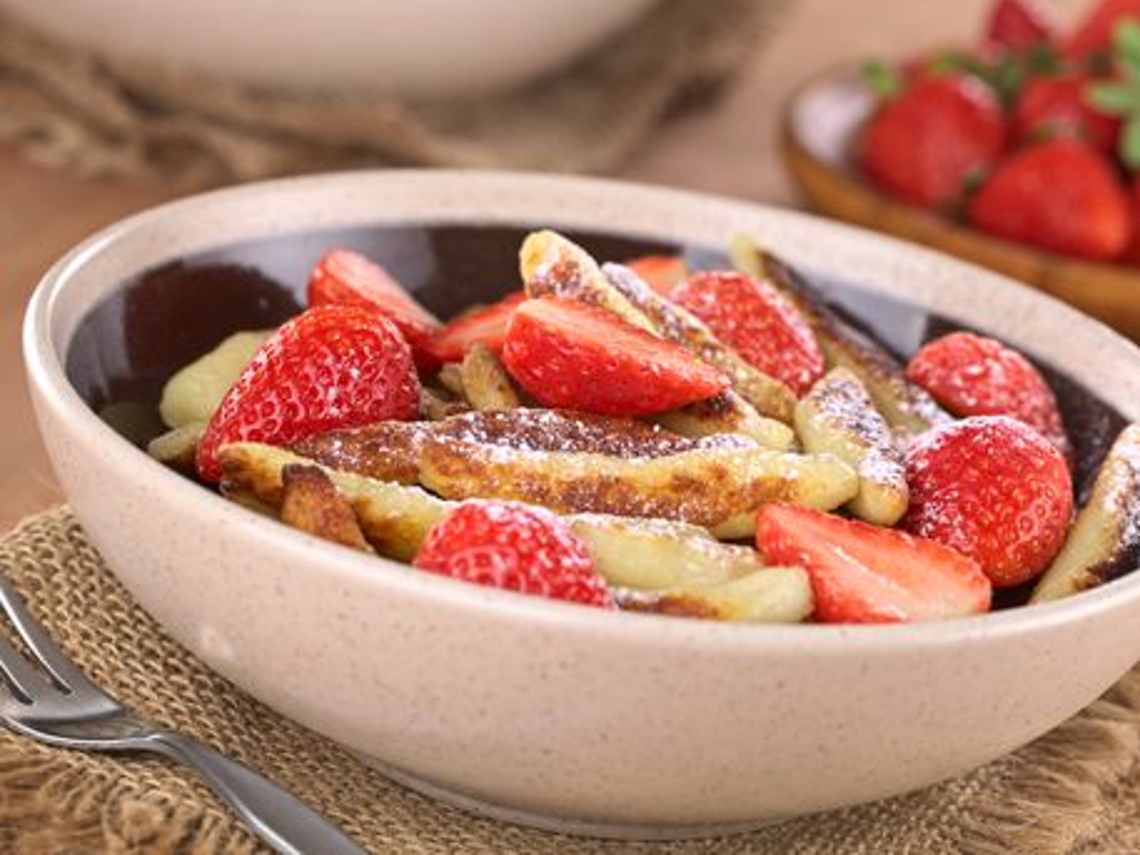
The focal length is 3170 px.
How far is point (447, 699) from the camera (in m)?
0.46
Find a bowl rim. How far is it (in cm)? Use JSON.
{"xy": [552, 609], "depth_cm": 45.0}
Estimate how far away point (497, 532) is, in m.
0.47
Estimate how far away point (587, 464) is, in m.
0.51
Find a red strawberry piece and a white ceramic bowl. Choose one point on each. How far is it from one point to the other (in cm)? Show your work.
Red strawberry piece: at (869, 569), depth ~ 49.3 cm
White ceramic bowl: at (574, 661), depth ~ 45.2 cm
Offset across the image ~ 4.6 cm
Depth offset = 49.3 - 45.2 = 4.1 cm
Distance = sqrt(offset across the image**2 + depth offset**2) = sqrt(4.6**2 + 4.1**2) = 6.2 cm
